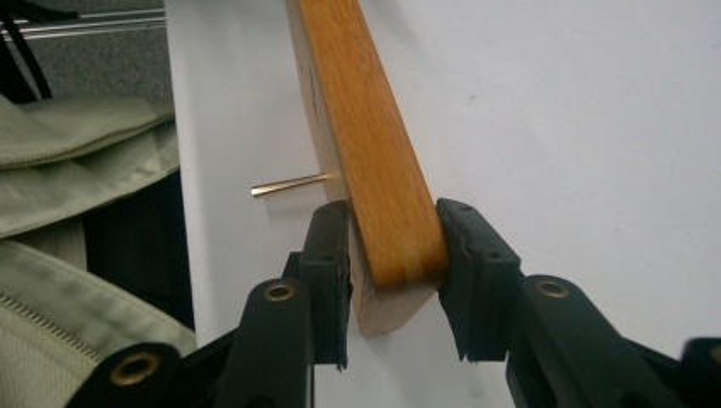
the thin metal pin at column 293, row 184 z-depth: 8.8 inches
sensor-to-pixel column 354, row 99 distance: 4.4 inches
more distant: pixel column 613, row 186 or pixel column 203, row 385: pixel column 613, row 186
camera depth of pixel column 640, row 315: 8.4 inches
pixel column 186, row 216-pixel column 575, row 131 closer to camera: pixel column 186, row 216
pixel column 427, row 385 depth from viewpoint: 7.4 inches
